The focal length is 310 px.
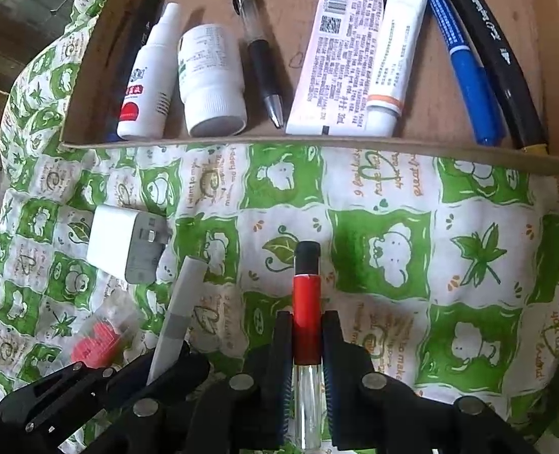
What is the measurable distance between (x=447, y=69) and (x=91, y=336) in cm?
26.0

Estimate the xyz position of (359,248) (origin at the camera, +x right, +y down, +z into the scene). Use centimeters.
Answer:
(3.4, 0.9, 13.2)

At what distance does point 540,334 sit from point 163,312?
0.195 m

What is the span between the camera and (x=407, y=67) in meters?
0.113

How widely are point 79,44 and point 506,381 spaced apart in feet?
1.320

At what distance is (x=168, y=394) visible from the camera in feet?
0.427

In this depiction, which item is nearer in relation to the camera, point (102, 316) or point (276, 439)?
point (276, 439)

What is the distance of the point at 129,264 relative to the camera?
17.6 cm

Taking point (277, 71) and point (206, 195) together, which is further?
point (206, 195)

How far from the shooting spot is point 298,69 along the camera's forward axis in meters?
0.143

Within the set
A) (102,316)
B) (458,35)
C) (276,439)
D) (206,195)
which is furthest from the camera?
(102,316)

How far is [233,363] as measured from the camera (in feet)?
0.506

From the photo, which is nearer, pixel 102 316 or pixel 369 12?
pixel 369 12

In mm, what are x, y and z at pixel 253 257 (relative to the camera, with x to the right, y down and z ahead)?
(-13, 15, 156)

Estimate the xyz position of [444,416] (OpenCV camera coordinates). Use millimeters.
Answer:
(42, 50, 62)

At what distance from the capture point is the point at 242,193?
161mm

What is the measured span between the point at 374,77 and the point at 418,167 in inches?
1.70

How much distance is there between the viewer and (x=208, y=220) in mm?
170

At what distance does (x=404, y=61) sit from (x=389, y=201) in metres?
0.062

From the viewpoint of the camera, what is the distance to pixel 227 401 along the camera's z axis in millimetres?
70

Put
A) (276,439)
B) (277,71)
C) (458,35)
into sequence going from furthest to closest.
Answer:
(277,71) > (458,35) > (276,439)

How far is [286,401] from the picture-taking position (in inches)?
2.96

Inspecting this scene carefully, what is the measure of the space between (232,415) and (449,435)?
56 millimetres
